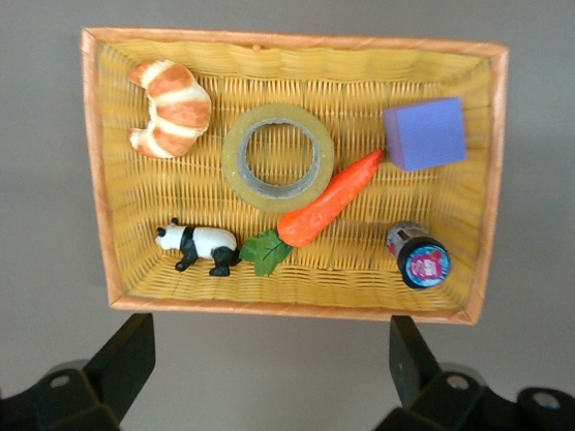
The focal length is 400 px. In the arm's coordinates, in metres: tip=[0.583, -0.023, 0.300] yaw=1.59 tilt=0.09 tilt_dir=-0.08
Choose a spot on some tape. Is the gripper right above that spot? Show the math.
Tape: pixel (278, 157)
Where the gripper would land: (289, 204)
Error right in the picture ≈ -0.012 m
Error up in the picture ≈ 0.043 m
Picture right, in the arm's axes = (cos(yaw), sin(yaw)) = (cos(1.59), sin(1.59)) = (-0.019, 1.000)
Picture up, in the arm's axes = (-sin(yaw), cos(yaw)) = (-1.000, -0.019)
Move = error right × picture right + error up × picture up = -0.012 × (-0.019, 1.000) + 0.043 × (-1.000, -0.019) = (-0.043, -0.013) m
Target = tip + move = (0.583, -0.023) + (-0.043, -0.013) = (0.540, -0.036) m
Length of the move = √((-0.043)² + (-0.013)²) = 0.045 m
Lined up (within 0.02 m)? 0.045 ≥ 0.02, so no
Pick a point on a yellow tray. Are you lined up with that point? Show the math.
Yellow tray: pixel (294, 43)
Where the gripper would land: (289, 204)
Error right in the picture ≈ 0.008 m
Error up in the picture ≈ 0.156 m
Picture right, in the arm's axes = (cos(yaw), sin(yaw)) = (cos(1.59), sin(1.59)) = (-0.019, 1.000)
Picture up, in the arm's axes = (-sin(yaw), cos(yaw)) = (-1.000, -0.019)
Move = error right × picture right + error up × picture up = 0.008 × (-0.019, 1.000) + 0.156 × (-1.000, -0.019) = (-0.156, 0.005) m
Target = tip + move = (0.583, -0.023) + (-0.156, 0.005) = (0.427, -0.018) m
Length of the move = √((-0.156)² + 0.005²) = 0.156 m
Lined up (within 0.02 m)? 0.156 ≥ 0.02, so no
